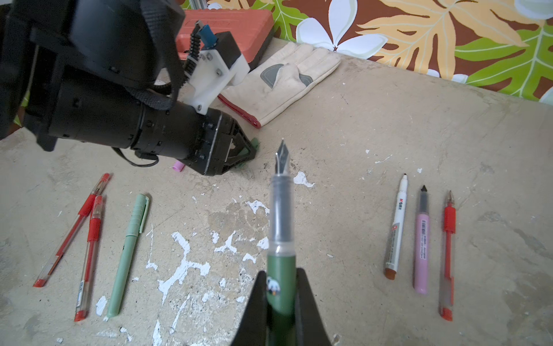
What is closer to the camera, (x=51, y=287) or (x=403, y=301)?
(x=403, y=301)

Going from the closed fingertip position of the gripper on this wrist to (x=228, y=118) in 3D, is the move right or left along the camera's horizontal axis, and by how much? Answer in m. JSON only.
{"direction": "left", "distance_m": 0.049}

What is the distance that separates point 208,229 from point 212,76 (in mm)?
173

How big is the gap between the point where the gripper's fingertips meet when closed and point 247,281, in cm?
13.9

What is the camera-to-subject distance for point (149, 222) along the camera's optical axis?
265 millimetres

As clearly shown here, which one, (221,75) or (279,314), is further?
(221,75)

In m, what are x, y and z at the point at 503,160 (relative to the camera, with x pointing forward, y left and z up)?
(0.268, -0.315, 0.016)

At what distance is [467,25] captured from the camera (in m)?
0.34

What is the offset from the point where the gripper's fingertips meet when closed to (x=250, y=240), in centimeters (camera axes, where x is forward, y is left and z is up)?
(14.4, 3.1, -2.7)

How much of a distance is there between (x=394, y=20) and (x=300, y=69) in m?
0.20

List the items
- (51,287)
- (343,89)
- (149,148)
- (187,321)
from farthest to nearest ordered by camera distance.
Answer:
(343,89) > (51,287) > (187,321) > (149,148)

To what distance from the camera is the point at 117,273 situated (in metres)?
0.22

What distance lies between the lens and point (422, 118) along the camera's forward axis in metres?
0.32

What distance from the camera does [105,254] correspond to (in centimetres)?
24.7

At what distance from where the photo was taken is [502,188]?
0.810ft

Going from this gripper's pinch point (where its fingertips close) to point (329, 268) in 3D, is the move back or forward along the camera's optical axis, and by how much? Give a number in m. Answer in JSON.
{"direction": "forward", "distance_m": 0.120}

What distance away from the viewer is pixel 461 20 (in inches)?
13.20

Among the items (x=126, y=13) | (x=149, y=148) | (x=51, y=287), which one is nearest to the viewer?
(x=126, y=13)

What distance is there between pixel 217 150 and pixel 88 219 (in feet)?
0.77

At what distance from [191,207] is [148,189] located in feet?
0.27

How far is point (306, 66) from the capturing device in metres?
0.41

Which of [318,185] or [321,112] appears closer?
[318,185]

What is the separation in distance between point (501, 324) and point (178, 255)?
13.17 inches

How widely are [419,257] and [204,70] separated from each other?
0.30m

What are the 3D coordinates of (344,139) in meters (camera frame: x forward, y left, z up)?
(0.311, -0.111, 0.049)

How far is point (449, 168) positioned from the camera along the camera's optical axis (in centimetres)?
26.8

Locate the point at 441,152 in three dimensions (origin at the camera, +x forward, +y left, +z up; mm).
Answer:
(283, -242, 27)
